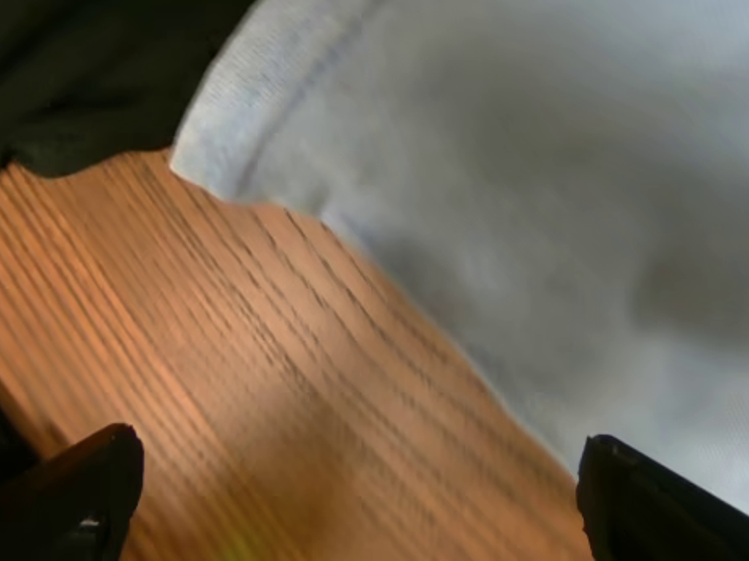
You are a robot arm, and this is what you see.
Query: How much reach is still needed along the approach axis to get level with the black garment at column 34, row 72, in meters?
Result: 0.070 m in the pointing direction.
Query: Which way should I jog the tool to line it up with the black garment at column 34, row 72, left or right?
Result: Left, that's it.
